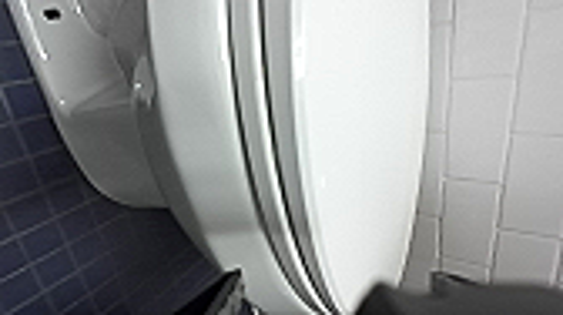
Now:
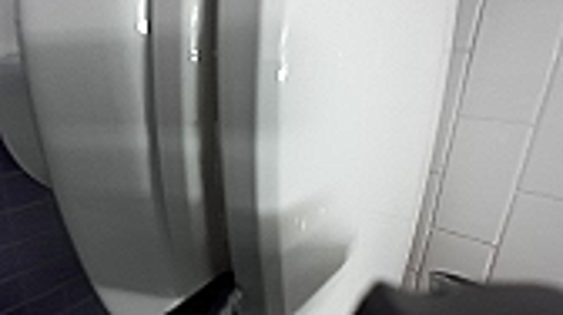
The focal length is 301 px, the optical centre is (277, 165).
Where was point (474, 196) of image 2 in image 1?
[476, 145]
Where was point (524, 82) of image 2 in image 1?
[502, 40]
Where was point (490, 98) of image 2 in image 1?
[476, 60]
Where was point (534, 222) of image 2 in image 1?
[530, 158]
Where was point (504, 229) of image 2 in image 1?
[506, 168]
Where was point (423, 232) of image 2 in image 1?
[439, 184]
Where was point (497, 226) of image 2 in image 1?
[500, 166]
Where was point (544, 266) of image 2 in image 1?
[545, 193]
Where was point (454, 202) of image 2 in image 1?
[460, 153]
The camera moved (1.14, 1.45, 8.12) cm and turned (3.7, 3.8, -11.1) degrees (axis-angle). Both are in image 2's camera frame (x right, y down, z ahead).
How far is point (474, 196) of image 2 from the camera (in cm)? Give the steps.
In image 1: (476, 145)
Lens distortion: small
Without the rotation = (476, 145) rotated by (-3.7, -3.8, 11.1) degrees = (447, 200)
Disparity in x = 447 - 474 = -27 px
Pixels from centre = 447 - 277 = 170 px
Depth = (focal length * move right - pixels from centre * move ahead) / disparity = (301 * 1.14 - 170 * 8.12) / (-27) = (343.14 - 1380.4) / (-27) = -1037.26 / (-27) = 38.4 cm
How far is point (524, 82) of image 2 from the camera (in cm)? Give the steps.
In image 1: (502, 40)
Lens distortion: small
Without the rotation = (502, 40) rotated by (-3.7, -3.8, 11.1) degrees = (485, 108)
Disparity in x = 485 - 524 = -39 px
Pixels from centre = 485 - 277 = 208 px
Depth = (focal length * move right - pixels from centre * move ahead) / disparity = (301 * 1.14 - 208 * 8.12) / (-39) = (343.14 - 1688.96) / (-39) = -1345.82 / (-39) = 34.5 cm
